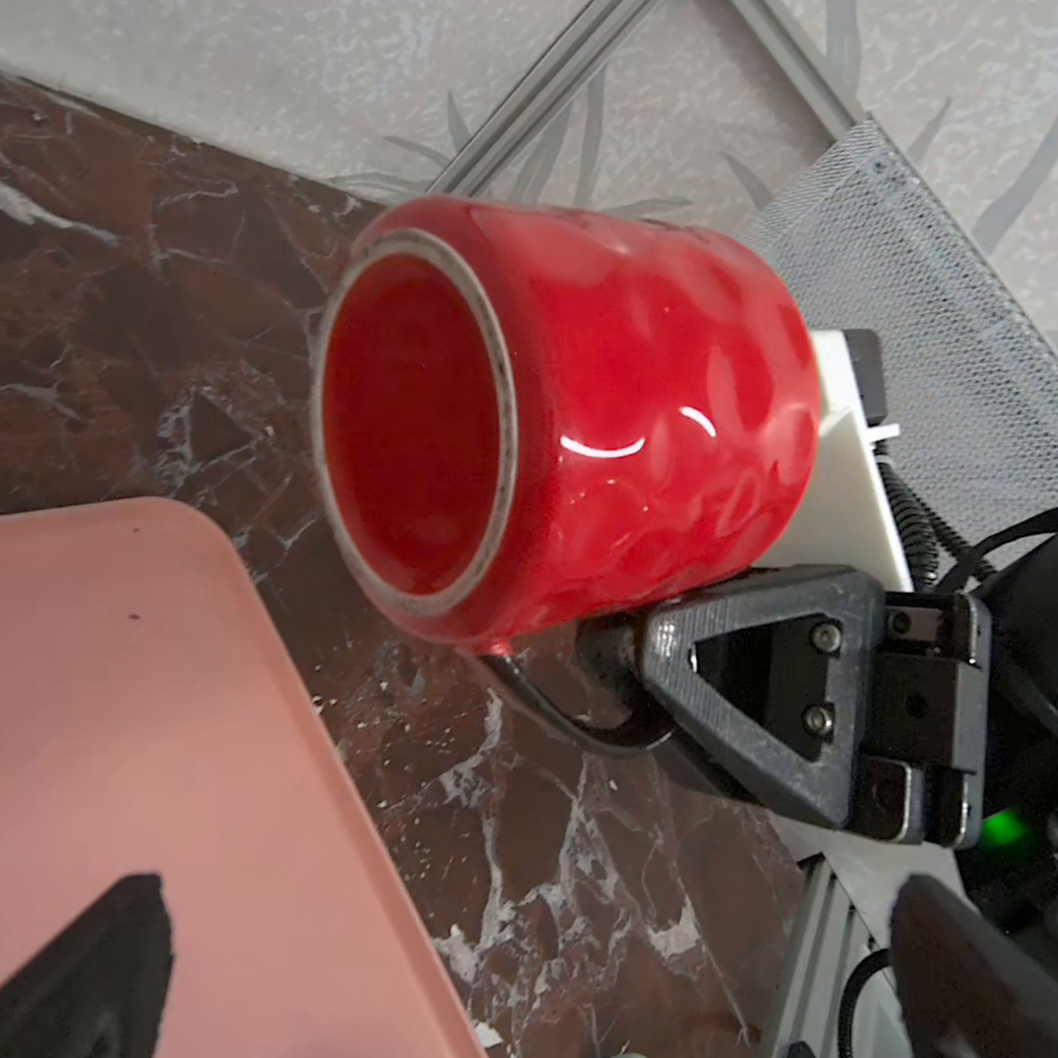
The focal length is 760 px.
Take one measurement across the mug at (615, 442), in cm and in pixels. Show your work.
True size ≈ 11.0 cm
Edges: (314, 411), (814, 463)
Size in pixels = √((814 − 314)² + (463 − 411)²) = 503 px
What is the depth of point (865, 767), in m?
0.208
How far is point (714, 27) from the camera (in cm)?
70.0
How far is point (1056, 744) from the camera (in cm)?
27.1
